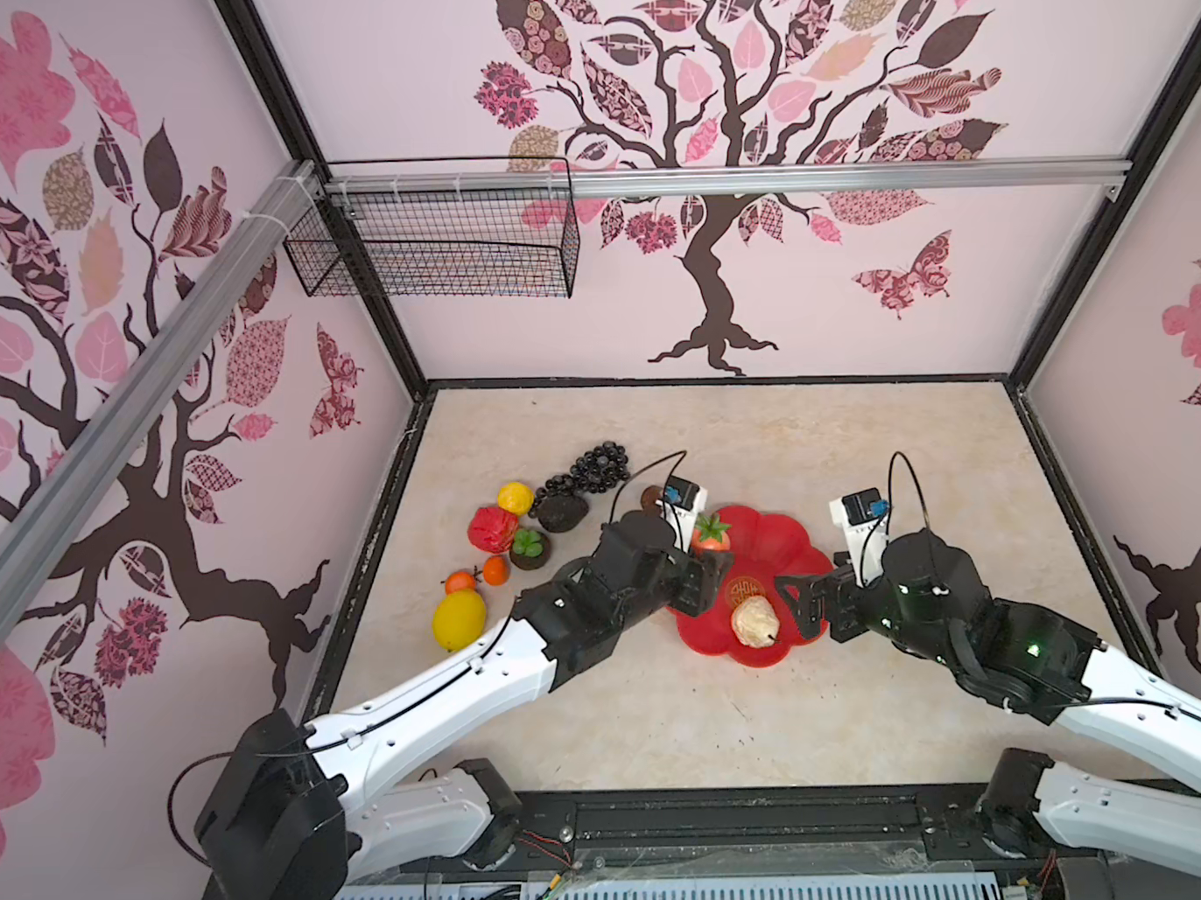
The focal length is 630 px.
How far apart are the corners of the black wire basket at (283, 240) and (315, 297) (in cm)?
7.9
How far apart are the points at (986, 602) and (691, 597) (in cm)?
29.8
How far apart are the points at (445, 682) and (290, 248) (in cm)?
64.2
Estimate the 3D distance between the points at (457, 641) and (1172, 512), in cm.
96.6
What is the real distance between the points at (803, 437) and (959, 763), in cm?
55.8
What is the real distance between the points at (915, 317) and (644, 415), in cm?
54.1
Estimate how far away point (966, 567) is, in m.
0.516
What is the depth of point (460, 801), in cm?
60.7
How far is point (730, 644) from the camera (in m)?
0.884
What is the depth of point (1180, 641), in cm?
89.3
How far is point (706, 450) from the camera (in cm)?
112.9
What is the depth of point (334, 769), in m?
0.418
